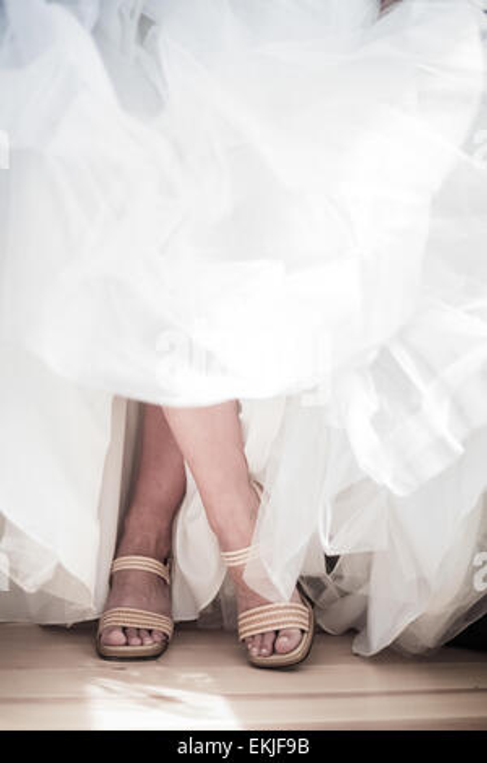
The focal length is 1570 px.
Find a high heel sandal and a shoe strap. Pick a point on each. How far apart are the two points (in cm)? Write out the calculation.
High heel sandal: at (273, 616), depth ≈ 192.9 cm
Shoe strap: at (135, 620), depth ≈ 194.7 cm
Gap across the image ≈ 17.1 cm
Depth gap = 194.7 − 192.9 = 1.8 cm
Straight-line distance = √(gap across the image² + depth gap²) = √(17.1² + 1.8²) = 17.2 cm
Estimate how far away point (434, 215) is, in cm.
183.6
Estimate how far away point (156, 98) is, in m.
1.82
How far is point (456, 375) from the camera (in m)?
1.77
